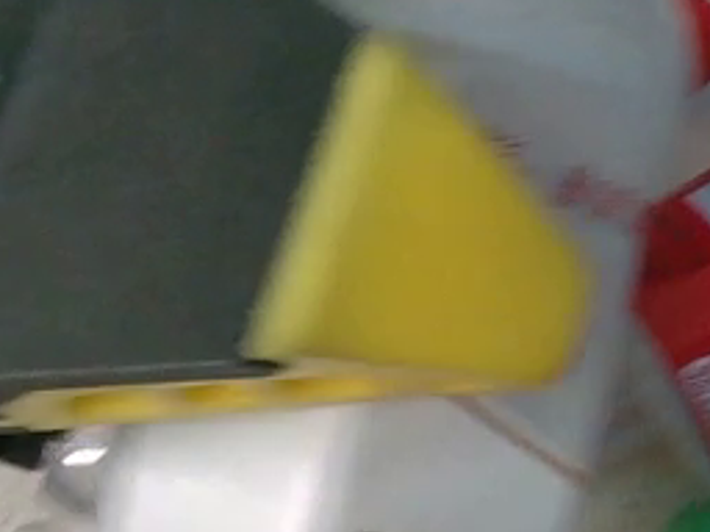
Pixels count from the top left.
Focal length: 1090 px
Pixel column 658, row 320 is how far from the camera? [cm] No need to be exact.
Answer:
23 centimetres
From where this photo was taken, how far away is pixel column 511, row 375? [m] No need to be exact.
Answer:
0.11 metres
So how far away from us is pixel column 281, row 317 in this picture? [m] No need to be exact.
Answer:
0.10 metres
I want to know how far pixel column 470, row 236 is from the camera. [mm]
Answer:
111 millimetres
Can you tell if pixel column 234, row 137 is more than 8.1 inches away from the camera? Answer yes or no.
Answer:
no
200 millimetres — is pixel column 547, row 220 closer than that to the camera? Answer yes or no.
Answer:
yes
